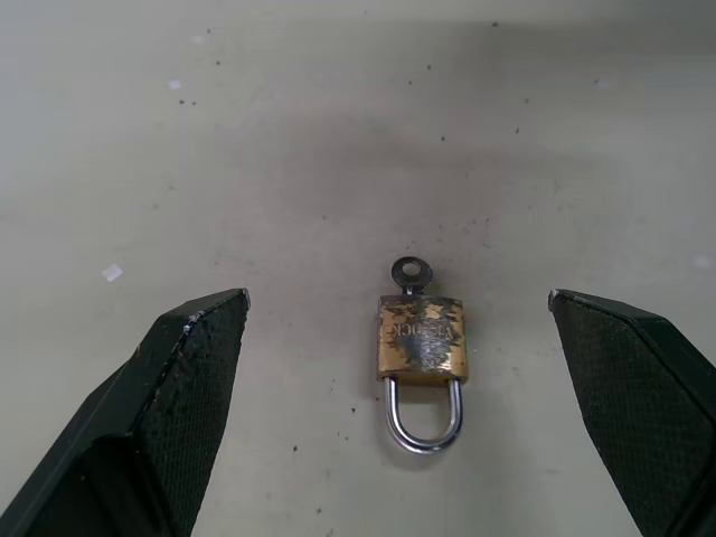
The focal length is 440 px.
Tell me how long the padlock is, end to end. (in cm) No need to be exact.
5
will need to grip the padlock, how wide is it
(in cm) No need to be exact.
2
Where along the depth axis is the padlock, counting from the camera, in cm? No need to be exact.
12
